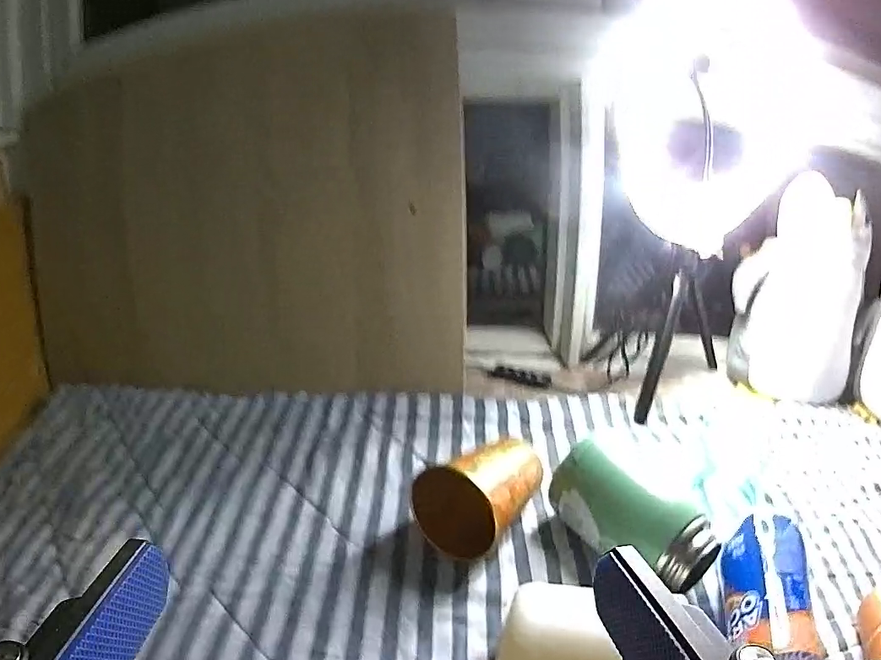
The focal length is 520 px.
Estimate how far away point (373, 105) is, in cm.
46.6
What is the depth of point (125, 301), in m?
0.582
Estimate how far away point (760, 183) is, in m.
0.401
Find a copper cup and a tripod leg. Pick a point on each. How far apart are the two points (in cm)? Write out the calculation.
Copper cup: pixel (470, 522), depth ≈ 36.5 cm
Tripod leg: pixel (682, 278), depth ≈ 48.5 cm
Difference across the image ≈ 33.8 cm
Depth difference = 48.5 − 36.5 = 12.0 cm
Straight-line distance = √(difference across the image² + depth difference²) = √(33.8² + 12.0²) = 35.9 cm
